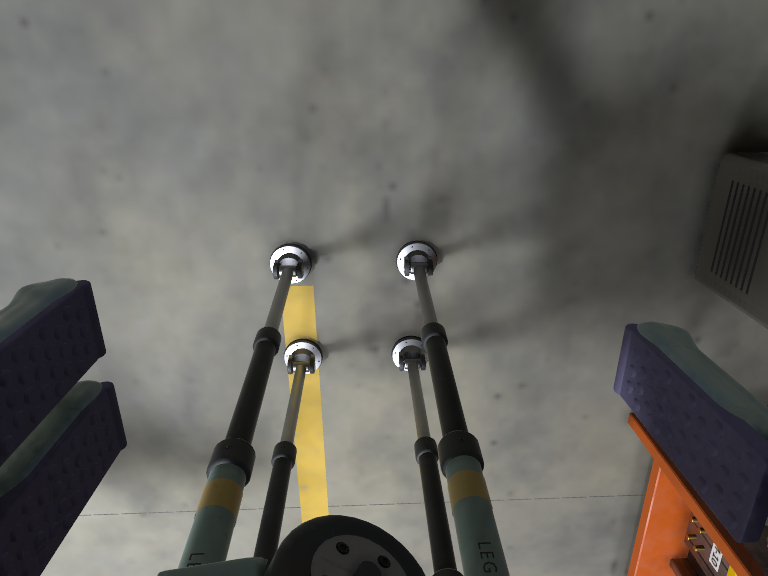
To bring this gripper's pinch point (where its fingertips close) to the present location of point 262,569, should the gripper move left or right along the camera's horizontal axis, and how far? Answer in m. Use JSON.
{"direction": "left", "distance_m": 0.069}

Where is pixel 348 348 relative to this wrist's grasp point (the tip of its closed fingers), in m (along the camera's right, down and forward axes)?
(-0.087, 0.137, 1.274)

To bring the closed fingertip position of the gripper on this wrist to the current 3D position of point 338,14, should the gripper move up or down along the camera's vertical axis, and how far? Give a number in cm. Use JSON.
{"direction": "up", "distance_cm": 56.5}

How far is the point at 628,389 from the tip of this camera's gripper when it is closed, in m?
0.06

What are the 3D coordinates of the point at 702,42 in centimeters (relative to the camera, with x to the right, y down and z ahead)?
(66.4, -51.2, 115.0)

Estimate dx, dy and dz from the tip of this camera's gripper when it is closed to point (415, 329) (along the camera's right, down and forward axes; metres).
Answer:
(0.083, 0.087, 1.259)

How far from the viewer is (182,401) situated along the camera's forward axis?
1449mm

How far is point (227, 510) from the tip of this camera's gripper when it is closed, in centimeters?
53.5

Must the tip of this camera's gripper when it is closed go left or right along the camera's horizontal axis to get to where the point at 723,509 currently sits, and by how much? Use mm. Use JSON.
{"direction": "right", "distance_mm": 63}

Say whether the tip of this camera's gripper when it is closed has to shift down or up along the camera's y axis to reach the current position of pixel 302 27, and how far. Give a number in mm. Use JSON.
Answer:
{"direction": "up", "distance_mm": 542}

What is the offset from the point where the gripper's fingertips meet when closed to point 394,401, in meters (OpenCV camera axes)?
(0.032, 0.286, 1.342)

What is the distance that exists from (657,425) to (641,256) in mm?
1347

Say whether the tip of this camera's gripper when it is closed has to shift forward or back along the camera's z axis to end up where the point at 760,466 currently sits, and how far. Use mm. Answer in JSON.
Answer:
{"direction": "back", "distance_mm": 44}

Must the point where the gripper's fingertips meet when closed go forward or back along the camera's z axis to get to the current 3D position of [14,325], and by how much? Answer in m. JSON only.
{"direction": "back", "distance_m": 0.032}

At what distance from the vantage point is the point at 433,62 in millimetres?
1146

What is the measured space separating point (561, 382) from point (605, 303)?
24.4 centimetres

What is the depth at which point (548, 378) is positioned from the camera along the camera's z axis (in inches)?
57.60

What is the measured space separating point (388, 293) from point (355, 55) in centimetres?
54.1

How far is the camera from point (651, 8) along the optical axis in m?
1.12

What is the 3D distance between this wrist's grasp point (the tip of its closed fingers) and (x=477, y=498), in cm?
51.8
